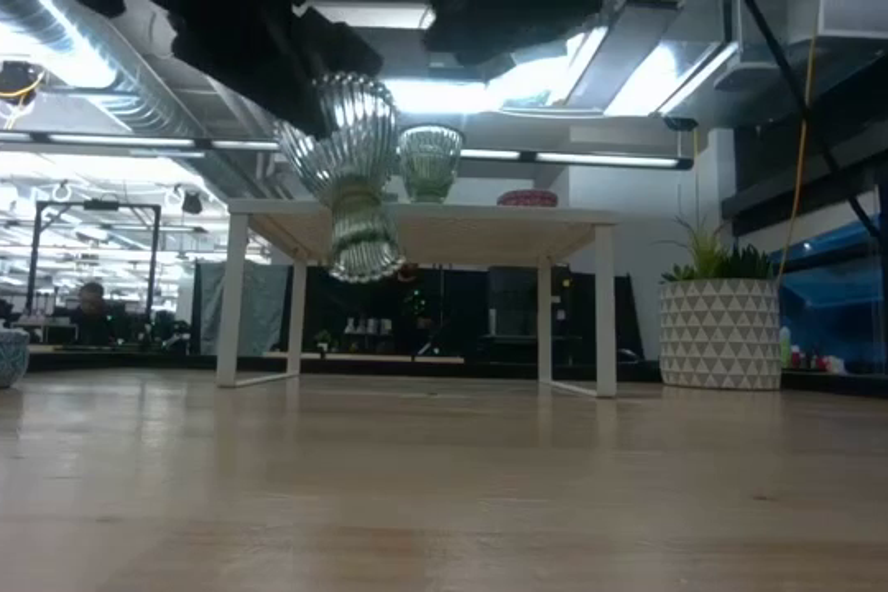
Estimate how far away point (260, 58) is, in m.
0.258
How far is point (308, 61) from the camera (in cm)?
27.3
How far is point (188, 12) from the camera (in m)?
0.251
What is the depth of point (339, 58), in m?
0.348
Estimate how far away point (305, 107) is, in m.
0.253
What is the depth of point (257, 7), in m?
0.249
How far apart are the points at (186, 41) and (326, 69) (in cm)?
9.8
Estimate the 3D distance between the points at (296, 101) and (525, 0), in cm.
12.9
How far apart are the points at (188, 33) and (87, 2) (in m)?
0.040
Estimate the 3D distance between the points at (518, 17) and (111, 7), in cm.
19.0
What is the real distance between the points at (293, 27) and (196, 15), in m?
0.053
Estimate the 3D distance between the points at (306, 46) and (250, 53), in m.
0.032
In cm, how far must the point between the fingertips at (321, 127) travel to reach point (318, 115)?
0.8
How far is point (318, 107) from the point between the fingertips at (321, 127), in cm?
0.9
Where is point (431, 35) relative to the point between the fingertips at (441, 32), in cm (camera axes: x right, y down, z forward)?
-0.5, -0.4, 1.1
